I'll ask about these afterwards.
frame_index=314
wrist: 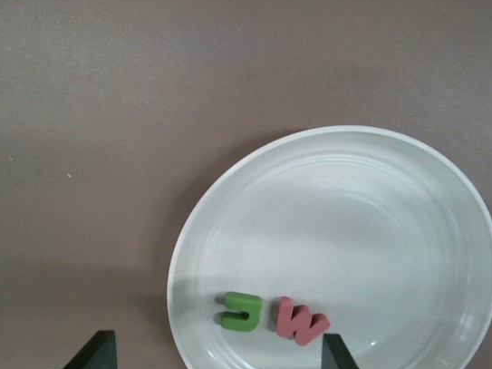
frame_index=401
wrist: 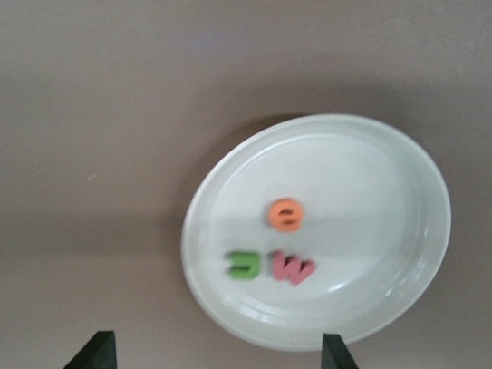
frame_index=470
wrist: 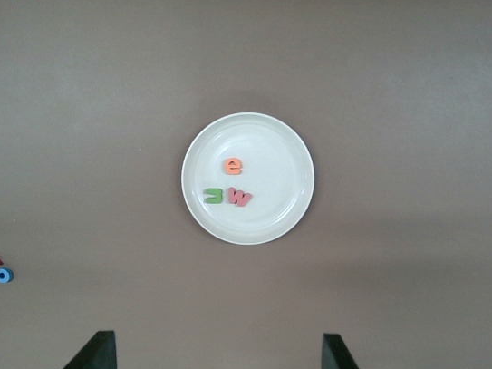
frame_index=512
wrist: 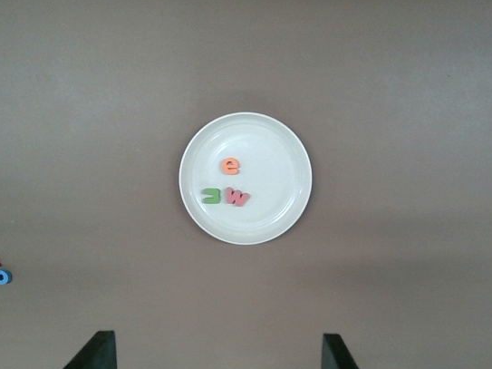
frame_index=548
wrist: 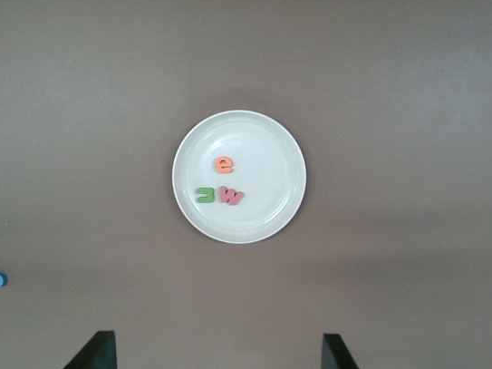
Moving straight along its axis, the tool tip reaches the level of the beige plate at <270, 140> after 14.8 inches.
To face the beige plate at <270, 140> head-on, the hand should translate 2.1 inches to the right and 4.9 inches up.
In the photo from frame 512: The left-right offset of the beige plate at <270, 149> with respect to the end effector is 2.1 inches to the right.
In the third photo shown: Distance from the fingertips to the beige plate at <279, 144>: 16.0 inches.
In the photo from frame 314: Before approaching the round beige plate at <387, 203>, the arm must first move 3.9 inches to the right and 2.3 inches up.
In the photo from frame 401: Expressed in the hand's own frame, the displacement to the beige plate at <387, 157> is 4.4 inches to the right, 3.5 inches up and 3.6 inches forward.
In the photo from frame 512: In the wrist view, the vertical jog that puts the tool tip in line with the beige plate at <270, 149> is 4.5 inches up.
